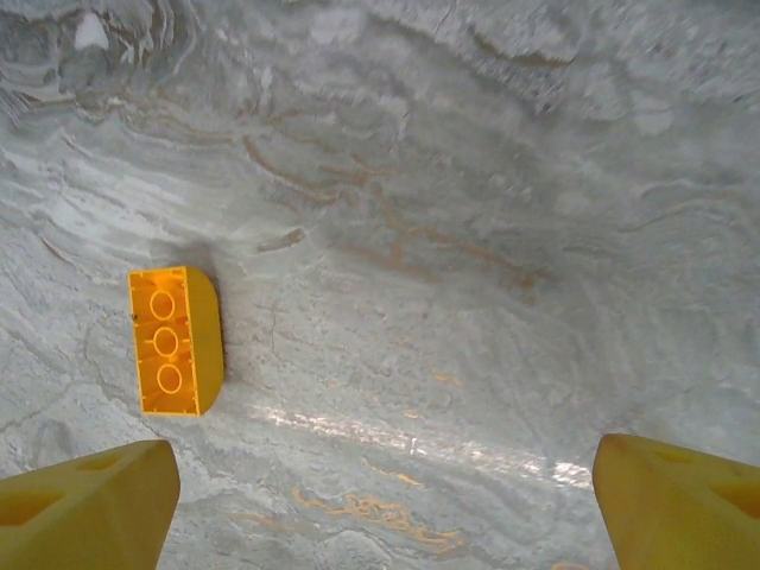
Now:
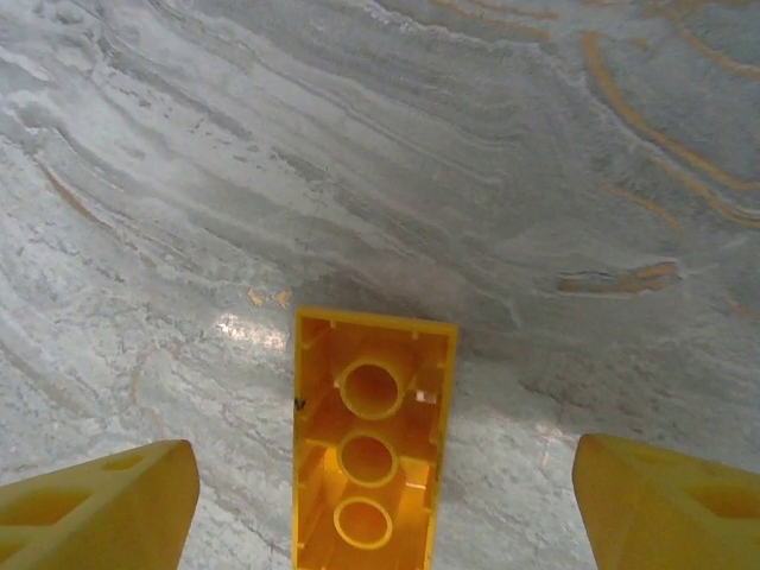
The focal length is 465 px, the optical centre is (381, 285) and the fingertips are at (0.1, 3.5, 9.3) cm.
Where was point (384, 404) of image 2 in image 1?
[168, 311]
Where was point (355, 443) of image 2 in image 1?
[160, 334]
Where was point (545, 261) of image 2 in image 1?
[251, 239]
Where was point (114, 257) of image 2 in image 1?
[73, 278]
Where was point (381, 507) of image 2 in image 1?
[176, 367]
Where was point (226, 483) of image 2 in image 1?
[132, 398]
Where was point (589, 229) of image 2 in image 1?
[264, 220]
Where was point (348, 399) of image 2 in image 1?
[154, 311]
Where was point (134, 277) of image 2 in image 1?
[83, 286]
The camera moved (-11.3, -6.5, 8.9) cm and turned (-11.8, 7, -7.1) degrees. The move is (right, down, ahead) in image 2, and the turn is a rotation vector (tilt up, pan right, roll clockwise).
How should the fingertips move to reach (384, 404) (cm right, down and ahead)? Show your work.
Same point in image 1: (168, 311)
Lens distortion: small
With the camera's turn undone = (168, 311) rotated by (11.8, -7, 7.1) degrees = (95, 181)
Disparity in x = 95 - 384 = -289 px
Pixels from centre = 95 - 381 = -286 px
Depth = (focal length × move right - pixels from centre × move ahead) / disparity = (465 × (-11.3) - (-286) × 8.9) / (-289) = (-5254.5 - (-2545.4)) / (-289) = -2709.1 / (-289) = 9.4 cm
Right of the camera = (x - centre x) × depth / focal length = (384 - 381) × 9.4 / 465 = 0.1 cm
Down from the camera = (y - centre y) × depth / focal length = (404 - 285) × 9.4 / 465 = 2.4 cm
Offset = (right, down, depth) - fingertips = (0.1, 2.4, 9.4) - (0.1, 3.5, 9.3) = (0.0, -1.1, 0.1) cm
Is that point where the fingertips would close? maybe
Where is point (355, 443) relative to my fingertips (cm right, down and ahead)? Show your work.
Same point in image 1: (160, 334)
Lens distortion: small
With the camera's turn undone = (160, 334) rotated by (11.8, -7, 7.1) degrees = (85, 204)
Disparity in x = 85 - 355 = -270 px
Pixels from centre = 85 - 381 = -296 px
Depth = (focal length × move right - pixels from centre × move ahead) / disparity = (465 × (-11.3) - (-296) × 8.9) / (-270) = (-5254.5 - (-2634.4)) / (-270) = -2620.1 / (-270) = 9.7 cm
Right of the camera = (x - centre x) × depth / focal length = (355 - 381) × 9.7 / 465 = -0.5 cm
Down from the camera = (y - centre y) × depth / focal length = (443 - 285) × 9.7 / 465 = 3.3 cm
Offset = (right, down, depth) - fingertips = (-0.5, 3.3, 9.7) - (0.1, 3.5, 9.3) = (-0.6, -0.2, 0.4) cm
Is that point where the fingertips would close? yes
